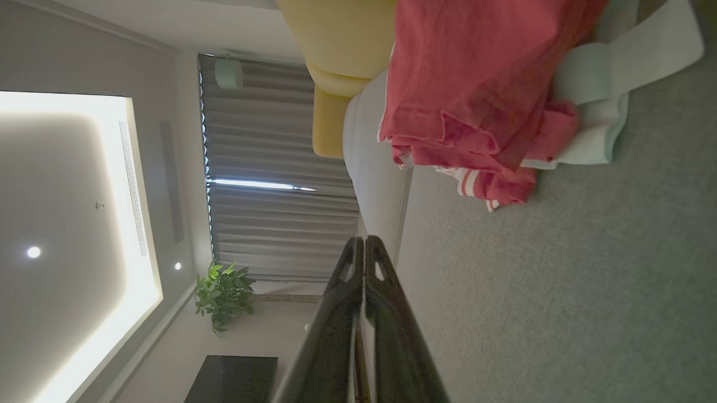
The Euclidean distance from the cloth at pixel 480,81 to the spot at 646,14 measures 0.067 meters.
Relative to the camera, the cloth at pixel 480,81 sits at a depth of 0.132 meters.
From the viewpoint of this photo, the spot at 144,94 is 2.828 meters away.
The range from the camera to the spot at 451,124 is 0.147 meters.
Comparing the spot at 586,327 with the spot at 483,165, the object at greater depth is the spot at 483,165.
